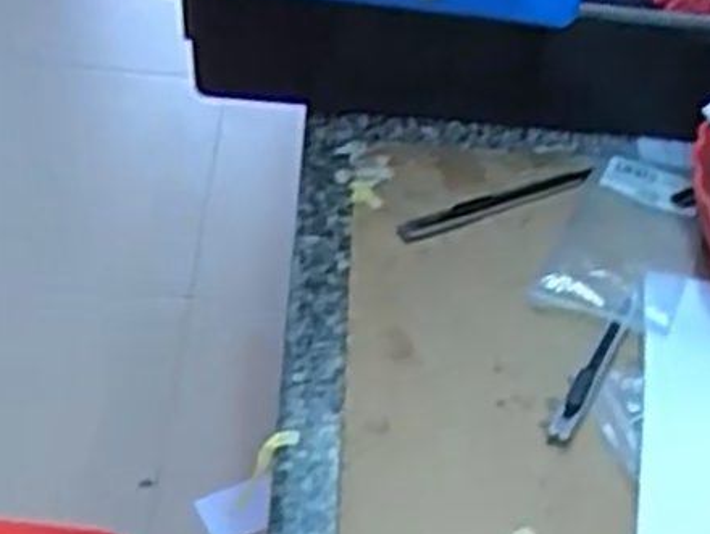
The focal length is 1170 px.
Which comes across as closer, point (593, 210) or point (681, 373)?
point (681, 373)

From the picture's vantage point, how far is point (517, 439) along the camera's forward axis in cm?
53.4

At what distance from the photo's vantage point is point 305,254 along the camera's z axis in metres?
0.642

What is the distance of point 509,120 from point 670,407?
26.7cm

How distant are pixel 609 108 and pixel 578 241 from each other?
0.132 metres

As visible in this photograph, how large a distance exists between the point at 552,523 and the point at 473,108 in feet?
1.080

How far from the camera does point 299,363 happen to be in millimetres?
575

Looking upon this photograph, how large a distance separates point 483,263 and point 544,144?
0.477ft

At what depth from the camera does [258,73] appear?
73.2 cm

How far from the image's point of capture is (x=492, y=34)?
68.2 centimetres

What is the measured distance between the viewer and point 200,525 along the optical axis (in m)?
1.404

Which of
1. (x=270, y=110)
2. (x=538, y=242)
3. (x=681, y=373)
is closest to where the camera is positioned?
(x=681, y=373)

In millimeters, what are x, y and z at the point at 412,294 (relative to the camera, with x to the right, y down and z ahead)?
(30, 14, 613)

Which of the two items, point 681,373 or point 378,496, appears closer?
point 378,496

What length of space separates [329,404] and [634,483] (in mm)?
146

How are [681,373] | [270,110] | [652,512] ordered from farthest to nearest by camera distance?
1. [270,110]
2. [681,373]
3. [652,512]

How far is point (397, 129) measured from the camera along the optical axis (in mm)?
744

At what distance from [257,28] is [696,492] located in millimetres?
375

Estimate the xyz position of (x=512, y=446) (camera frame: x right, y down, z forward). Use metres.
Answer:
(0.072, 0.082, 0.531)

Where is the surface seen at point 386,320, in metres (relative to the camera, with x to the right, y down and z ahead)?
(0.016, 0.027, 0.594)

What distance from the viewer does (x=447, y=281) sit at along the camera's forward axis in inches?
24.54

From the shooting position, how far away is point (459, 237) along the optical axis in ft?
2.140
